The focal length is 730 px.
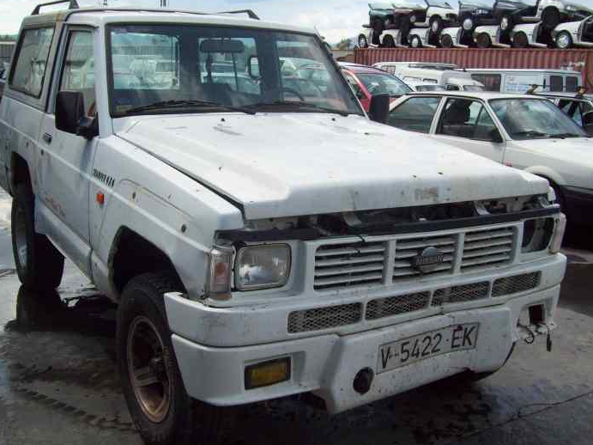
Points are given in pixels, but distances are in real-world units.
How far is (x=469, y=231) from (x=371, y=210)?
19.8 inches

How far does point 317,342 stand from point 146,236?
0.86m

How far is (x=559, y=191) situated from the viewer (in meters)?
7.47

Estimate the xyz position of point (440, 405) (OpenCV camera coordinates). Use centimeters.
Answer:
(76, 97, 388)

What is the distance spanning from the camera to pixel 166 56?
4074mm

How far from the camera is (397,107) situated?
9339 millimetres

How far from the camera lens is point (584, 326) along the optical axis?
5294mm

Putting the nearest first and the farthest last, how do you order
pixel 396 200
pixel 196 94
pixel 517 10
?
pixel 396 200 < pixel 196 94 < pixel 517 10

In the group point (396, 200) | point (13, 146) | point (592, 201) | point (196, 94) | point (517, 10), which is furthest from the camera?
point (517, 10)

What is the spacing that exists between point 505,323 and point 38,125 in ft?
10.8

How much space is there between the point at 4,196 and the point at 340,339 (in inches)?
317

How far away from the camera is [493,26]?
2374 centimetres

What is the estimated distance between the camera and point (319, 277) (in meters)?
2.78

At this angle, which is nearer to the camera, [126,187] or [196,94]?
[126,187]

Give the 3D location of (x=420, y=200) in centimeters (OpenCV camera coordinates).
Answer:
(51, -9, 299)

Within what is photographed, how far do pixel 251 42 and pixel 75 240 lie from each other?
160 cm

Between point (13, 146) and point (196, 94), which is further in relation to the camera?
point (13, 146)

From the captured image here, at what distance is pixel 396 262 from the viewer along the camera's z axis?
294 cm

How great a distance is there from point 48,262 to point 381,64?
15.8 metres

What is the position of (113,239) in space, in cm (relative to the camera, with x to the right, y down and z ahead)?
(-87, 8, 346)

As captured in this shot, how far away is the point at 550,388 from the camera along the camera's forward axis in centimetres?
414

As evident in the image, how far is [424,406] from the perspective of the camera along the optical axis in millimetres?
3862
